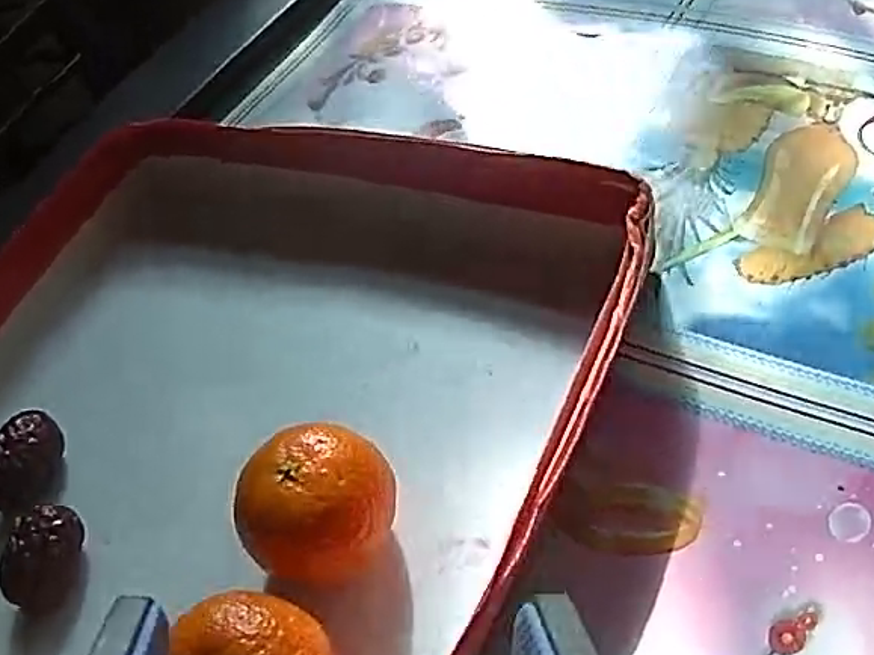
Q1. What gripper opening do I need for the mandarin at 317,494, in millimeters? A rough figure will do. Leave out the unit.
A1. 35

